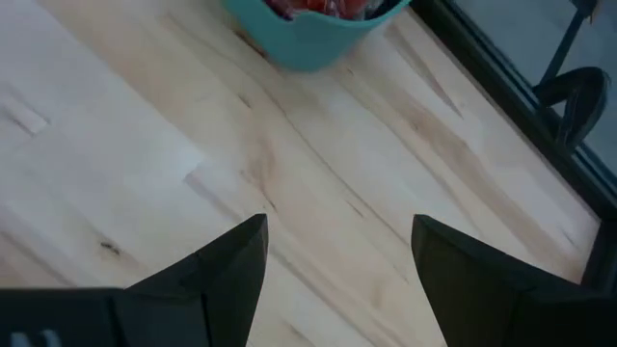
How big is the sideways gap from the hand to the basket seen at (308, 28), and which way? In mm, please.

Left by 13 millimetres.

fingertips to the basket seen at (308, 28), forward component along the gripper's axis only? In mm, please.

99 millimetres.

wrist view, how much up or down to line the jaws with the basket seen at (308, 28)? In mm, please.

Up by 72 millimetres.

